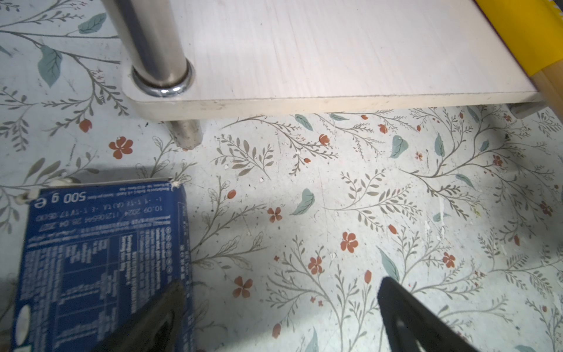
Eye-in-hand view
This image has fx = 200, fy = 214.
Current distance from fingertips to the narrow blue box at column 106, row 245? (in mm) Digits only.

93

